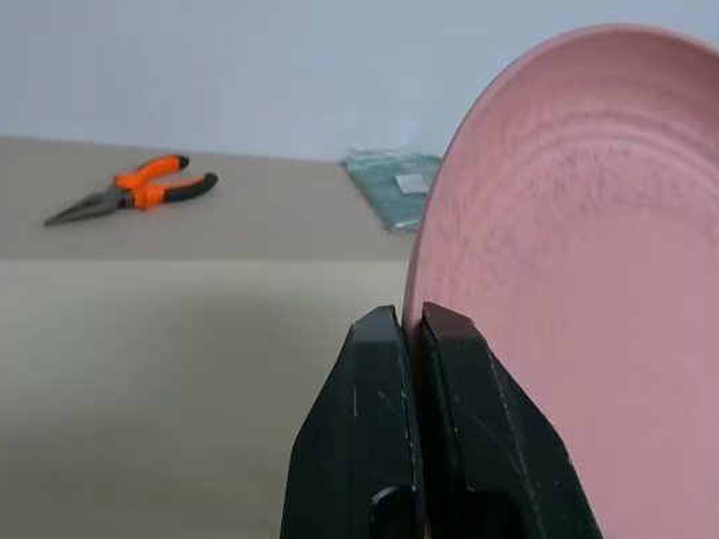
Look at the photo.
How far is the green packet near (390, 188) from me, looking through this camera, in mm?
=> Around 595 millimeters
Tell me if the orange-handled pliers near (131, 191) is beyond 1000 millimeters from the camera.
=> No
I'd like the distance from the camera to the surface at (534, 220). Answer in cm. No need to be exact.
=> Around 15 centimeters
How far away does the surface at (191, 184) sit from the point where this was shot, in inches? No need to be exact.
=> Around 19 inches
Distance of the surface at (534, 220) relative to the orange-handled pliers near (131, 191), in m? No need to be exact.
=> Around 0.39 meters
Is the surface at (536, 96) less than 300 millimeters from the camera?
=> Yes
